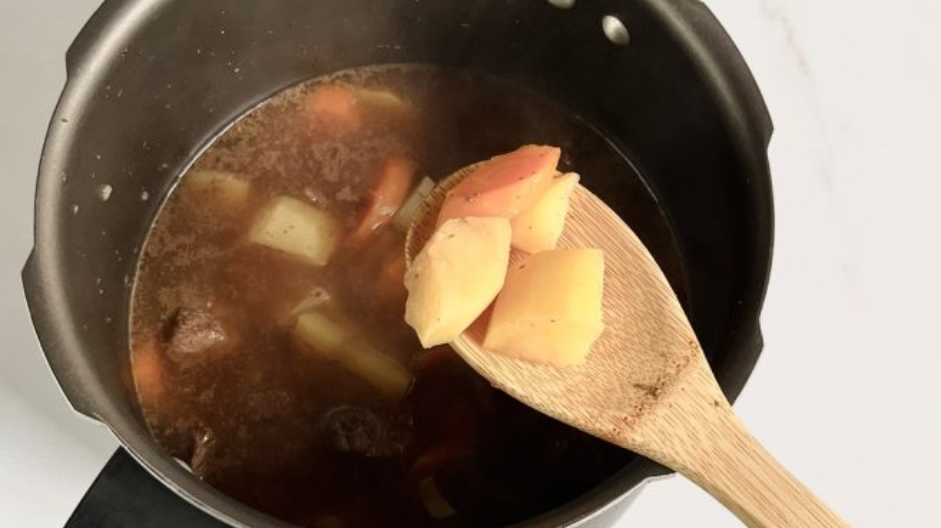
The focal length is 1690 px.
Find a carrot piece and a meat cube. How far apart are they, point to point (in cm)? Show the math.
Carrot piece: pixel (385, 195), depth ≈ 60.5 cm
Meat cube: pixel (195, 336), depth ≈ 57.8 cm
Gap across the image ≈ 8.1 cm
Depth gap = 60.5 - 57.8 = 2.7 cm
Total distance = √(gap across the image² + depth gap²) = √(8.1² + 2.7²) = 8.5 cm
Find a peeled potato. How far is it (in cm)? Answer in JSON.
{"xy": [456, 276], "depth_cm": 49.5}
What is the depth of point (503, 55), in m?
0.61
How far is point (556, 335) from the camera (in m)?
0.50
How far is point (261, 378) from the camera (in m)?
0.58
